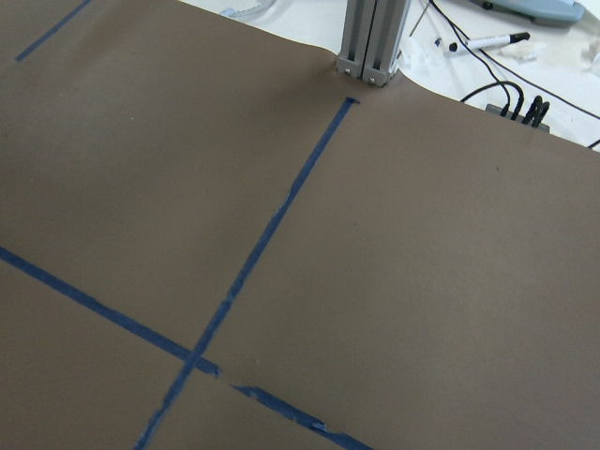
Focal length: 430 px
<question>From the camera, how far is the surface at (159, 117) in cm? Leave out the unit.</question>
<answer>50.1</answer>
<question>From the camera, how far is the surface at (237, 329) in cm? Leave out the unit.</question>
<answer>38.7</answer>
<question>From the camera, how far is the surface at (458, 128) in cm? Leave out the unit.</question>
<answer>50.3</answer>
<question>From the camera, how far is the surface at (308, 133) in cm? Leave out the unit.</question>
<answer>49.5</answer>
